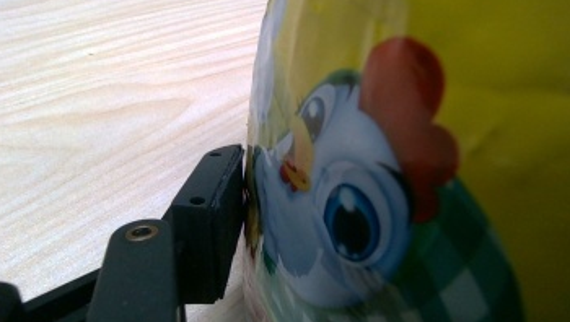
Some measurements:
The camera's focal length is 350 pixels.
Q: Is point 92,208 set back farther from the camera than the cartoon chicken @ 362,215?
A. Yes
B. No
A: A
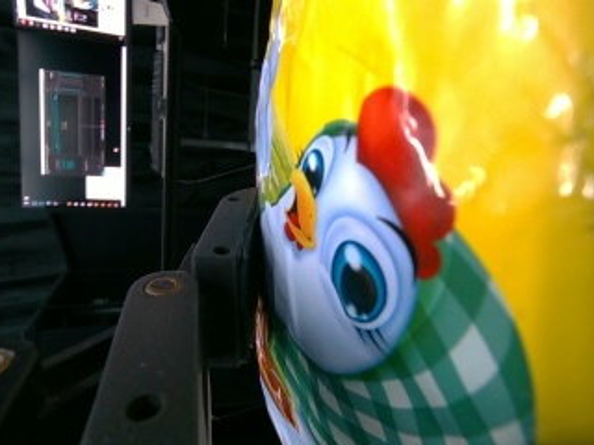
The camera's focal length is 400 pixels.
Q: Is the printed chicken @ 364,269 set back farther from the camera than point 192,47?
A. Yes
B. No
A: B
